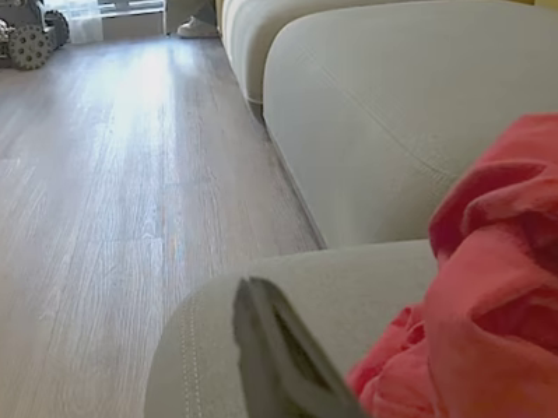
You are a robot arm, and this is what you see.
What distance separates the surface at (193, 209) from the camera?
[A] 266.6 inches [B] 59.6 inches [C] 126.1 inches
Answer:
[B] 59.6 inches
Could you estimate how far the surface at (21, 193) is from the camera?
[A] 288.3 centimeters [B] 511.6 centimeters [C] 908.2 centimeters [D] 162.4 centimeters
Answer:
[D] 162.4 centimeters
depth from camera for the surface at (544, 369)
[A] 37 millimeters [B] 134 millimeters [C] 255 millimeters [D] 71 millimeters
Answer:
[C] 255 millimeters
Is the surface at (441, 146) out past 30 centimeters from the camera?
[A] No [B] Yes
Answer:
[B] Yes
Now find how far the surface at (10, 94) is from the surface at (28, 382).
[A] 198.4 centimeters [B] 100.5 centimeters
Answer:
[A] 198.4 centimeters
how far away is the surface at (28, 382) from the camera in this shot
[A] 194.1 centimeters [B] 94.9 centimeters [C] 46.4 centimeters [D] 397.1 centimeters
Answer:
[B] 94.9 centimeters
